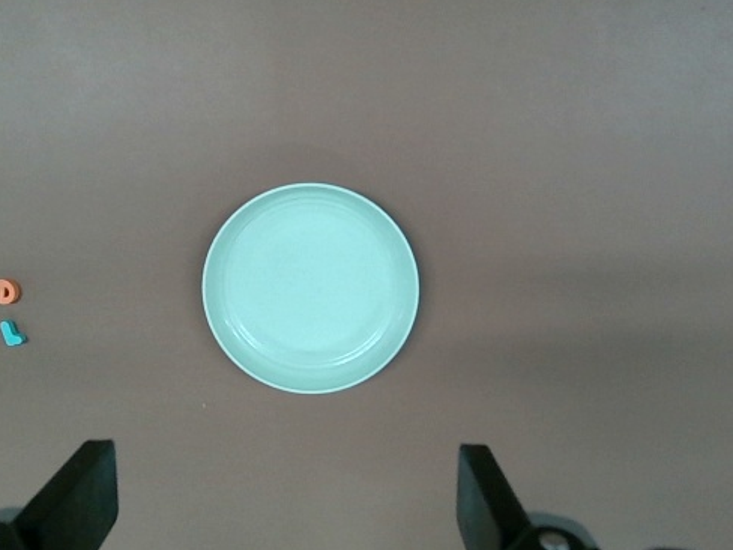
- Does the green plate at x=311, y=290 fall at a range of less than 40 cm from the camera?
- no
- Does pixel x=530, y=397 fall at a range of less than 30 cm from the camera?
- no
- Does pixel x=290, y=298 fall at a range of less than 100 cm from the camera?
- yes
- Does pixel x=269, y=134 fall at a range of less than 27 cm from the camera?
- no
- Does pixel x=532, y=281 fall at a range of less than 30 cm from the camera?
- no
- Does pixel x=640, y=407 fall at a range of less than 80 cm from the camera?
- yes
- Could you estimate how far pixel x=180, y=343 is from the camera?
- 56.6 cm
